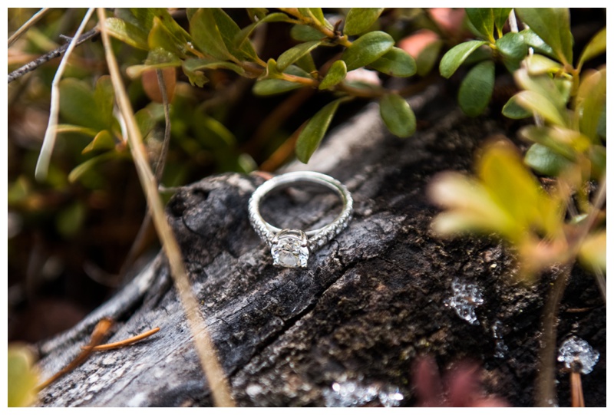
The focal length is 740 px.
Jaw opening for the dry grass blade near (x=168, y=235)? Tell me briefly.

0.1 in, roughly.

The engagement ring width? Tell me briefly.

It's about 0.8 in across.

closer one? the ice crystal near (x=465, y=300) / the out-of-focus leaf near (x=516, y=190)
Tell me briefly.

The out-of-focus leaf, it seems.

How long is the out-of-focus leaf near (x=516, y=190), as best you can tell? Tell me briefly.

Probably 0.6 in.

